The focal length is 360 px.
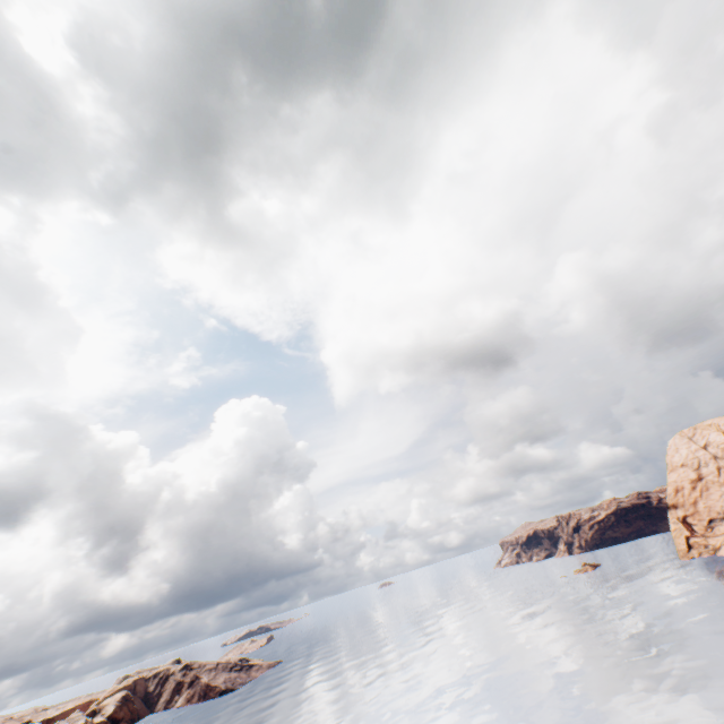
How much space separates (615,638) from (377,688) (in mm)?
41492

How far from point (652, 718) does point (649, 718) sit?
7.5 inches

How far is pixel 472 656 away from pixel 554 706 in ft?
97.1

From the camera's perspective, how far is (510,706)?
44531 mm

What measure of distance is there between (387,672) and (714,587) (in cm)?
6161

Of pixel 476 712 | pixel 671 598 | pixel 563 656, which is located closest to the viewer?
pixel 476 712

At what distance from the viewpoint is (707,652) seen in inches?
1672

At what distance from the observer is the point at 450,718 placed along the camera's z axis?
46188mm

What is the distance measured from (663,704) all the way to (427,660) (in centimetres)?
4917

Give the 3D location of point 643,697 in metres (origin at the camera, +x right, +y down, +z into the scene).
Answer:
(29.27, 34.92, 37.69)

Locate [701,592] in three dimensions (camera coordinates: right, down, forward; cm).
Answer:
(5825, 3945, 6203)

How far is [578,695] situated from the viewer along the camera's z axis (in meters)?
42.1

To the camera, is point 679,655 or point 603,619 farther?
point 603,619

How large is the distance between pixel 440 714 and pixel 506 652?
21.6 metres

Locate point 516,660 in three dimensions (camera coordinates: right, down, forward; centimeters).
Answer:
(2497, 4820, 5853)

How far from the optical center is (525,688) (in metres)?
48.0

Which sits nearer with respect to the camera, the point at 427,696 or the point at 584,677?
the point at 584,677

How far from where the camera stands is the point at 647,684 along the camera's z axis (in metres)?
39.7

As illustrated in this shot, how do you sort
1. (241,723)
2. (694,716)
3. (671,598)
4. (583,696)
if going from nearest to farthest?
(694,716) → (583,696) → (671,598) → (241,723)

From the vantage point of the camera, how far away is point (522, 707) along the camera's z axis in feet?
143

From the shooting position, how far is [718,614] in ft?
168

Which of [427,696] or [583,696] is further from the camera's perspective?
[427,696]

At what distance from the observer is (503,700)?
46.5 metres
